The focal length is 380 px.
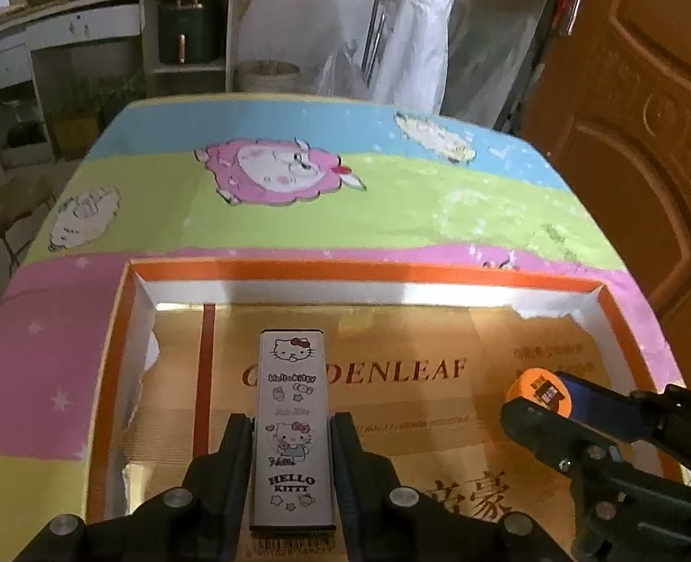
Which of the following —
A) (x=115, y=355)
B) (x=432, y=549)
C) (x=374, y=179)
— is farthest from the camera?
(x=374, y=179)

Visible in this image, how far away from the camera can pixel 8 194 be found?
74.2 centimetres

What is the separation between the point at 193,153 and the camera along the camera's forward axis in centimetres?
29.1

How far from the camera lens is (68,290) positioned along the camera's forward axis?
175mm

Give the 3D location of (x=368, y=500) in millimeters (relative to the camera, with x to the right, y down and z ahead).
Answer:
(7, 48, 75)

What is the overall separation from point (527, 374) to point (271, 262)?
0.411ft

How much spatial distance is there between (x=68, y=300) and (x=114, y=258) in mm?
39

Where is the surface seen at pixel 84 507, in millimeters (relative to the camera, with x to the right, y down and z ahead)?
(-83, 72, 85)

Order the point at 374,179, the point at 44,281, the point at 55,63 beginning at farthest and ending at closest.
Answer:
the point at 55,63
the point at 374,179
the point at 44,281

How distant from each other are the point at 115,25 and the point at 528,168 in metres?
1.404

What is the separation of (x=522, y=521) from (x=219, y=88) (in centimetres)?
161.6

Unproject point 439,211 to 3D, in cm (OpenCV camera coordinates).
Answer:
(7.5, -5.5, 29.2)

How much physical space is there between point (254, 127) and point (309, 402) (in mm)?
296

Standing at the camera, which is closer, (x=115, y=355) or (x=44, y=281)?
(x=115, y=355)

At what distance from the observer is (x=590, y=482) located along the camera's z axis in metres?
0.088

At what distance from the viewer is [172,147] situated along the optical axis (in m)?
0.295

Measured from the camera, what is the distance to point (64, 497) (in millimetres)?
105

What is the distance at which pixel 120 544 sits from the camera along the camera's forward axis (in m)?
0.055

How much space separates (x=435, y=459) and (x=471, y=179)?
0.906 feet

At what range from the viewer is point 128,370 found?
0.141 metres

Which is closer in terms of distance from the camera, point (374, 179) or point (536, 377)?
point (536, 377)

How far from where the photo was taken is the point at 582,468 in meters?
0.095

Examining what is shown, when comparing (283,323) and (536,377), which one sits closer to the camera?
(536,377)
